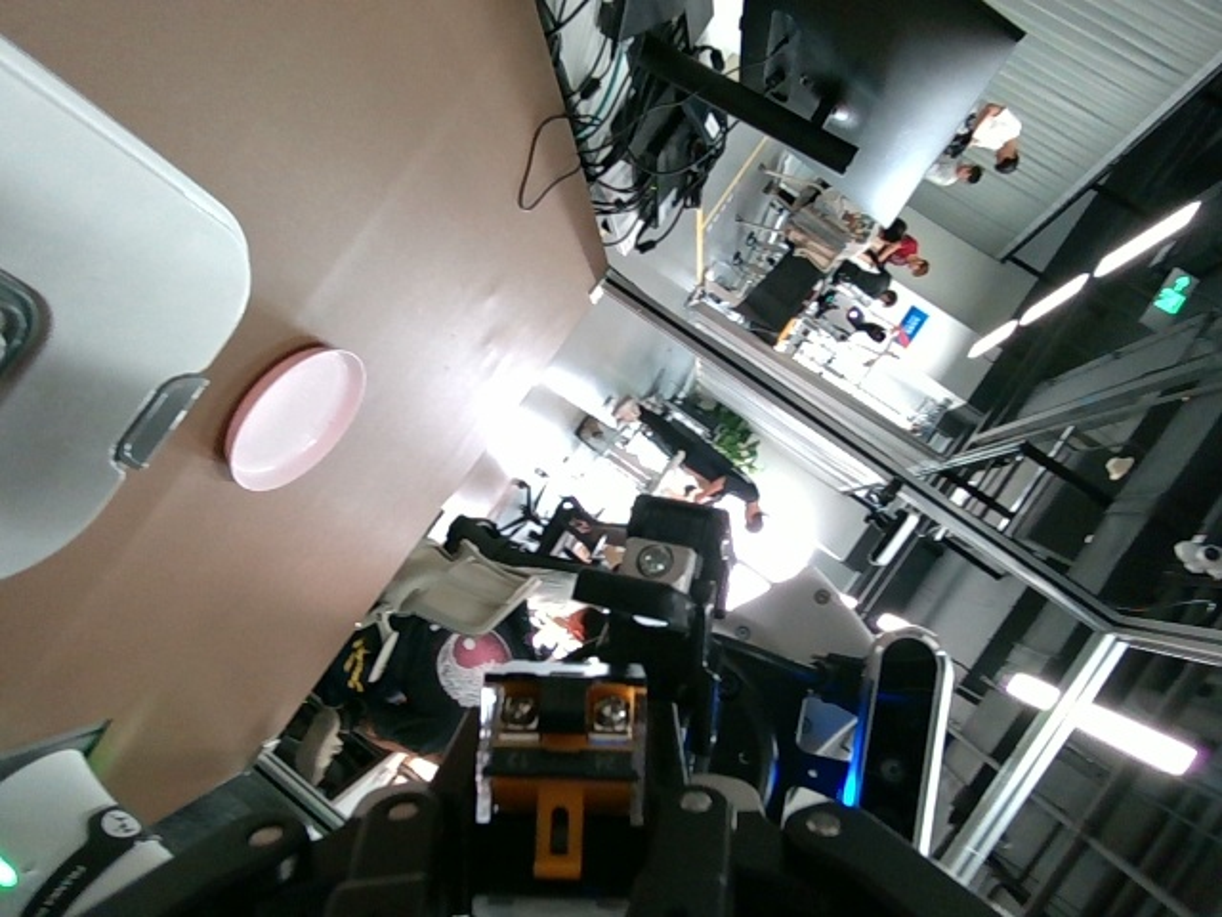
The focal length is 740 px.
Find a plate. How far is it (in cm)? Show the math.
Location: (298, 409)
Opposite edges: (232, 477), (354, 356)
Apparent size = √((354 - 232)² + (477 - 356)²) = 172 px
Physical size ≈ 19.2 cm
Distance from the camera = focal length · physical size / apparent size = 740 · 19.2 / 172 = 82.6 cm
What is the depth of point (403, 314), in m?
0.94
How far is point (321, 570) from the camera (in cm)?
121.4
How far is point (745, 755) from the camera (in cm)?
31.4
